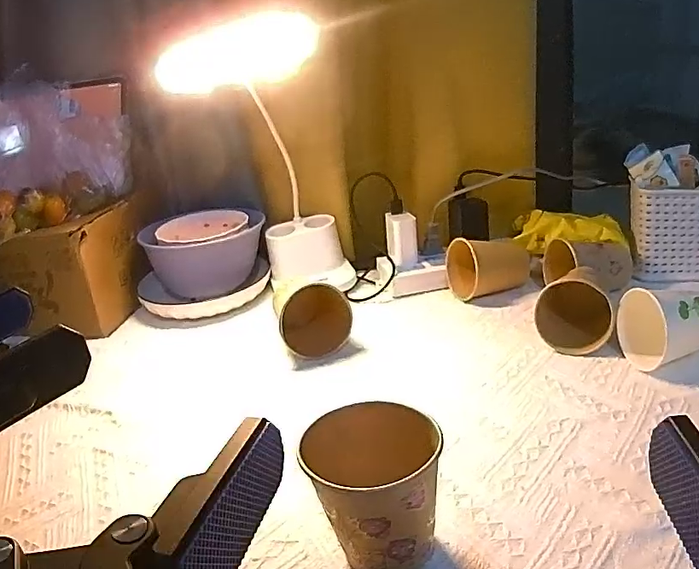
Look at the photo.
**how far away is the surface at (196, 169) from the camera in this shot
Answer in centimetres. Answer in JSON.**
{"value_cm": 70}

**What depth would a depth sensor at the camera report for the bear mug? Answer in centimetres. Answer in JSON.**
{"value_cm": null}

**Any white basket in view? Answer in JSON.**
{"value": true}

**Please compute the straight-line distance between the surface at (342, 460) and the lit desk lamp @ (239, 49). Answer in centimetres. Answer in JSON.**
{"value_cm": 38}

